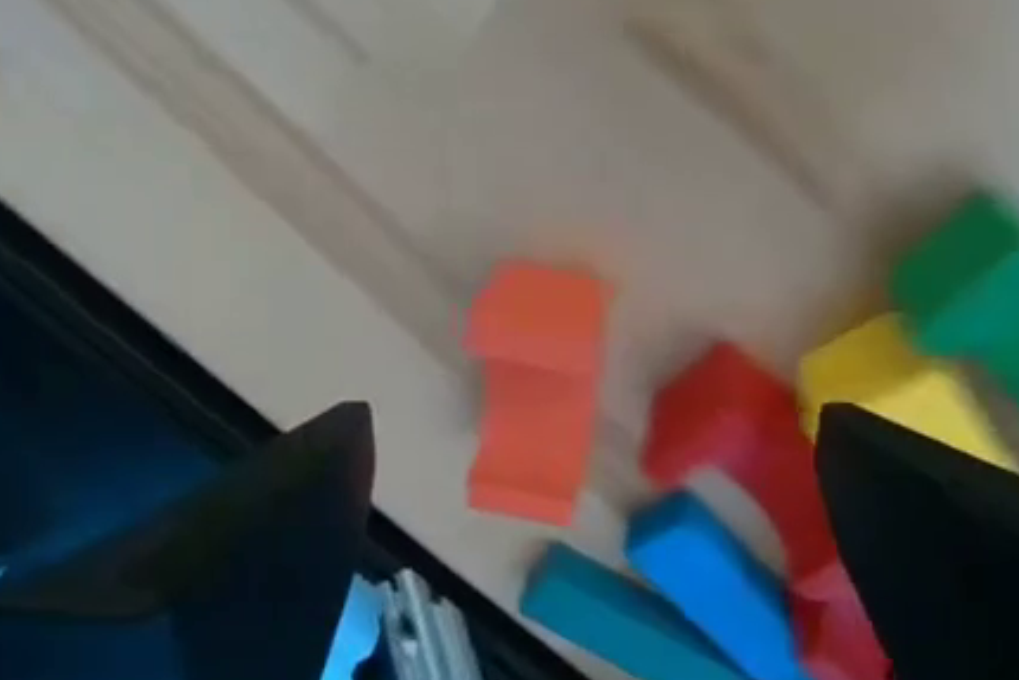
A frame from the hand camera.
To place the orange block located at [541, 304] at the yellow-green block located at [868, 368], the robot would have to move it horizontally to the right in the image.
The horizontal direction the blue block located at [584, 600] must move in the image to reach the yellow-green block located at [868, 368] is right.
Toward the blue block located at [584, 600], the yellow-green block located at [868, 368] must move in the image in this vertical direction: down.
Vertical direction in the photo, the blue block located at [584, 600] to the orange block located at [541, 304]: up.
